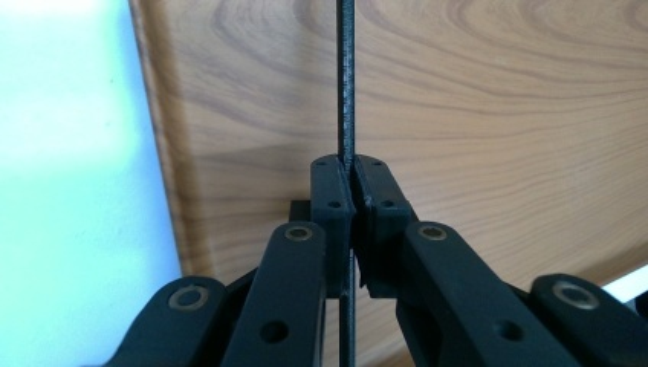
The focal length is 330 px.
Weighing the spot at (292,237) against the spot at (173,202) for camera distance, the nearer is the spot at (292,237).
Ranking the spot at (145,77) and the spot at (508,182) by depth, the farther comes out as the spot at (508,182).
The spot at (112,329) has a depth from the camera of 3.9 inches.
The distance from the spot at (508,182) to the spot at (145,77) is 6.3 inches.
